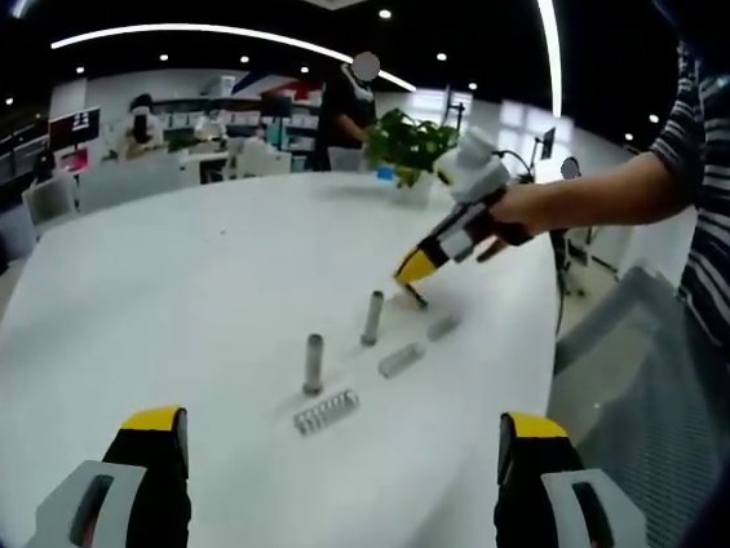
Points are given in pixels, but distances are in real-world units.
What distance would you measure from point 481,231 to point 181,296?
367 mm

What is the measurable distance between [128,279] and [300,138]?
180.90 inches

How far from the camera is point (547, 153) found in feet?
7.670

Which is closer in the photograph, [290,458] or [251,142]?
[290,458]

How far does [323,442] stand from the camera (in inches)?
6.65

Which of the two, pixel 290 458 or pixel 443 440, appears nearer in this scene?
pixel 290 458

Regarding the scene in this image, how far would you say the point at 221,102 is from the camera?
3589 millimetres

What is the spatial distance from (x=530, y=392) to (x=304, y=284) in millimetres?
308

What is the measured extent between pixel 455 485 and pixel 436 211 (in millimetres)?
859

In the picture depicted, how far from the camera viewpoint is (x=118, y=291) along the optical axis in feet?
0.883

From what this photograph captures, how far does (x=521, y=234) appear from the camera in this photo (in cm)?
28.8

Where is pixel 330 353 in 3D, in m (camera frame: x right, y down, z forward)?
(-0.033, 0.076, 0.254)

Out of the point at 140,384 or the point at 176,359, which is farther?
the point at 176,359

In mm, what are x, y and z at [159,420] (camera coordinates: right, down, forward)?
(-72, 52, 66)

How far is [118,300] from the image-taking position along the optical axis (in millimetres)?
254

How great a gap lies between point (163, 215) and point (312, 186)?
571mm

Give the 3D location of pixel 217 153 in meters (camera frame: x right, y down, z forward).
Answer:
(-1.654, -1.406, 2.583)

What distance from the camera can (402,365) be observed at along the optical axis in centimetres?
25.4

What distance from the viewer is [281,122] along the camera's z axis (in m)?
3.413

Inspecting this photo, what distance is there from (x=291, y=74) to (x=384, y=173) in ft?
14.658

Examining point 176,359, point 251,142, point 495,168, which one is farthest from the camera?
point 251,142

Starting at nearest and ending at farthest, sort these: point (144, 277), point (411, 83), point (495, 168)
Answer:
point (495, 168) < point (144, 277) < point (411, 83)

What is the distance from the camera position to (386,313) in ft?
1.077
